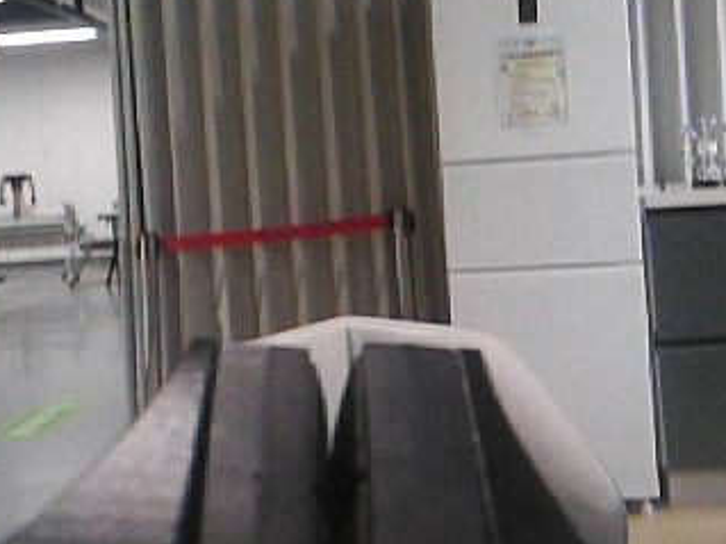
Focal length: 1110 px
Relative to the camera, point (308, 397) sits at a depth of 10.6 cm.
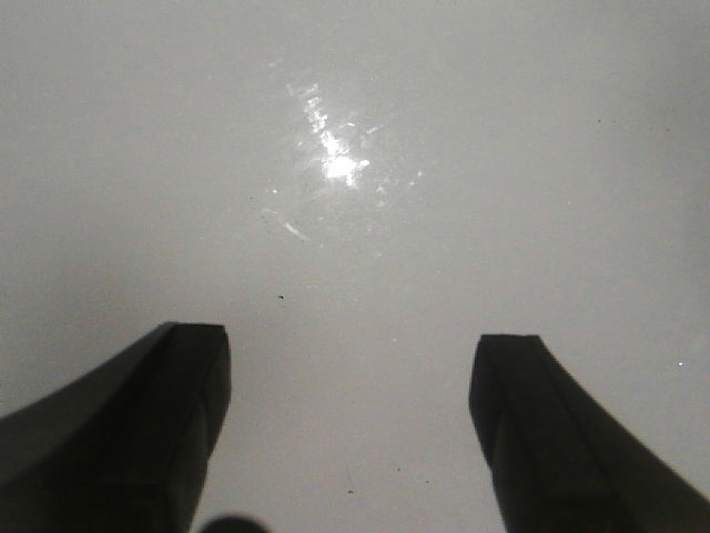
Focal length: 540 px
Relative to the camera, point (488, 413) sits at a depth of 10.1 cm.
